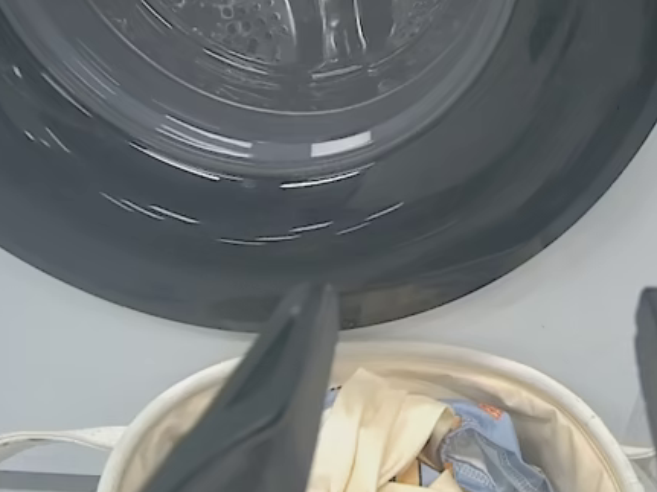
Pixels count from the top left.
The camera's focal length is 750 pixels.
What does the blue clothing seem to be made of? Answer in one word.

Denim

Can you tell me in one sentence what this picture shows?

A basket of clothes sits beneath the round door of a front-loading washing machine or dryer, with dark gripper fingers reaching into view.

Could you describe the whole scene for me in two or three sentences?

The large, dark, glossy round door of a laundry machine fills the top of the view, set against a pale grey surface. Below it is a cream-coloured basket with a handle, holding cream fabric and some blue denim-like clothing. Dark gripper fingers stick into view, one in front of the basket and one at the right edge.

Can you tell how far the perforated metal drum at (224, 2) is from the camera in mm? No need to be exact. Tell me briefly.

About 460 millimetres.

